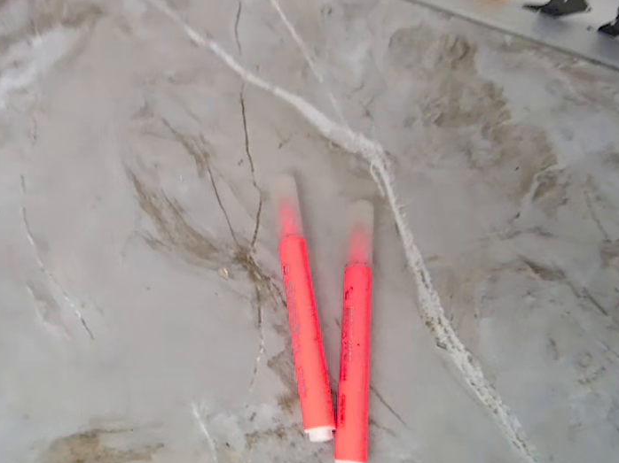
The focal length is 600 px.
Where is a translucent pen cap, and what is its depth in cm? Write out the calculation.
Pixel: (362, 215)
Edge pixels: (360, 199), (360, 264)
Size in pixels = 264 - 199 = 65 px
Physical size ≈ 3.6 cm
Depth = focal length · physical size / size in pixels = 600 · 3.6 / 65 = 33.2 cm
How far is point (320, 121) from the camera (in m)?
0.363
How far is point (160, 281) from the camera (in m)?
0.326
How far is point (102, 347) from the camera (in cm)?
31.3
